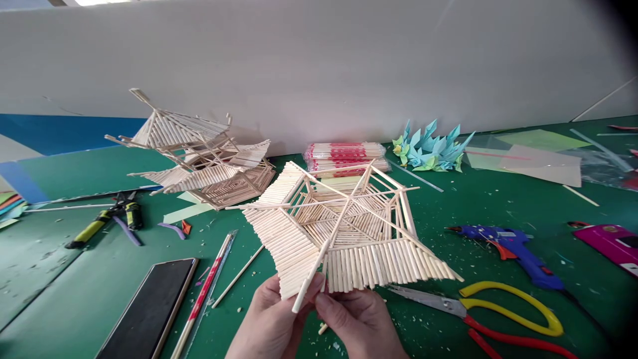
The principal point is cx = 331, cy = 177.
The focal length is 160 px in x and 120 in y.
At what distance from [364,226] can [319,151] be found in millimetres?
289

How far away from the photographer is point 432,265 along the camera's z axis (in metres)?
0.161

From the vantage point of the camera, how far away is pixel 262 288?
15.9 centimetres

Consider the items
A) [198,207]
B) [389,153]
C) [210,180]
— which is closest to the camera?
[210,180]

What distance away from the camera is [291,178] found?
0.289m

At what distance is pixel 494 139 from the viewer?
1.791ft

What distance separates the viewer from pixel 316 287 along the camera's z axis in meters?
0.149

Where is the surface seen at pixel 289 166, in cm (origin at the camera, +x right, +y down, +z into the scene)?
(-8.3, -2.9, 31.1)

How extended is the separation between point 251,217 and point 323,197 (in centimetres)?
18.5

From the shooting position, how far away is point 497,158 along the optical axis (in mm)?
470

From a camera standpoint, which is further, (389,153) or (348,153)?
(389,153)

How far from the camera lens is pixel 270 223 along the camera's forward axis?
8.46 inches

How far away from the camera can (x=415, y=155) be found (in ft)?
1.469

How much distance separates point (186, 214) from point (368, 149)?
0.512 meters

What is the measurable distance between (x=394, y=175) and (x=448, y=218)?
6.96 inches

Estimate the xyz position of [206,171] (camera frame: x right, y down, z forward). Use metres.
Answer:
(-0.254, -0.016, 0.320)

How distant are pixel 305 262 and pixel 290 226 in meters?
0.058

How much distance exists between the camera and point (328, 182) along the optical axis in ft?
1.380

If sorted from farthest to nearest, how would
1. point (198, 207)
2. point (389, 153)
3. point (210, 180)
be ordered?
point (389, 153), point (198, 207), point (210, 180)

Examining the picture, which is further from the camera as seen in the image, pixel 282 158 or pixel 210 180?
pixel 282 158

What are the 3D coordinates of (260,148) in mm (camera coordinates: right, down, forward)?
(-172, -97, 385)

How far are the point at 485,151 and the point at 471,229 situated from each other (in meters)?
0.406
